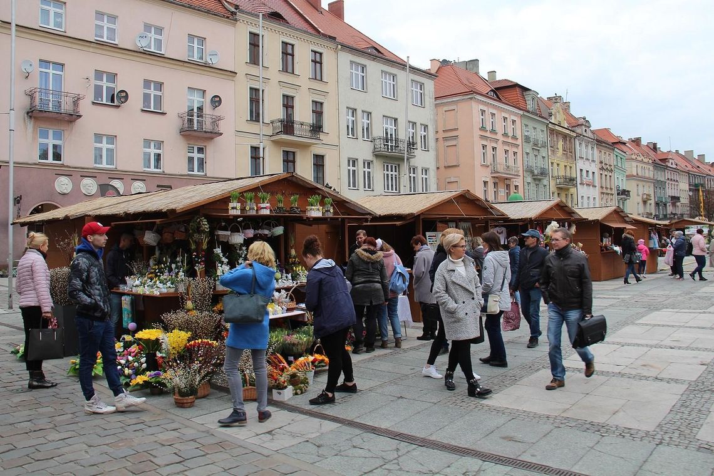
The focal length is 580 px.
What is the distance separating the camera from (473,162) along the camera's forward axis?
46250 millimetres

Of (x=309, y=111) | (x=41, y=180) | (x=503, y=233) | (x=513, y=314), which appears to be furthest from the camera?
(x=309, y=111)

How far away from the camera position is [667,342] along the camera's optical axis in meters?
9.31

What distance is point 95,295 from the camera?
6012 millimetres

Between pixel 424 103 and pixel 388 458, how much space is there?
39387mm

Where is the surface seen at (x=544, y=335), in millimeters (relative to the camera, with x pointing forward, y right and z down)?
(10477, 3377, 1753)

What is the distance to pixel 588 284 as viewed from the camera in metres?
6.48

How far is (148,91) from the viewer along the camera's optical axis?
2772 cm

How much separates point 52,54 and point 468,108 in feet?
101

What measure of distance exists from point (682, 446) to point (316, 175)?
3065 cm

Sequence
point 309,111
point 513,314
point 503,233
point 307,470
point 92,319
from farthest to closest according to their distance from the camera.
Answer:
point 309,111
point 503,233
point 513,314
point 92,319
point 307,470

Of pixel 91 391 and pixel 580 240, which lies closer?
pixel 91 391

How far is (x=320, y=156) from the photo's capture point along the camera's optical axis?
1368 inches

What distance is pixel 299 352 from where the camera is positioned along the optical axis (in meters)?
7.78

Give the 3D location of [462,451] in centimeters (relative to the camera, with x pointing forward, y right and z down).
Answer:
(489, 89, 179)

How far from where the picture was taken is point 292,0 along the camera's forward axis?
37750 mm

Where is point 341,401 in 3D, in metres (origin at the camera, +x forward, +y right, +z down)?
(6.51, -0.18, 1.82)

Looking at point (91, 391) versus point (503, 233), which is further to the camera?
point (503, 233)

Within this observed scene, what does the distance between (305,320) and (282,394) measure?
9.39 feet

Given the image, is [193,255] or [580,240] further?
[580,240]

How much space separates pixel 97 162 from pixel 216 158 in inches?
231

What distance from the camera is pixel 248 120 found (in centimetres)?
3131

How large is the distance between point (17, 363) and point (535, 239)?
26.8 feet
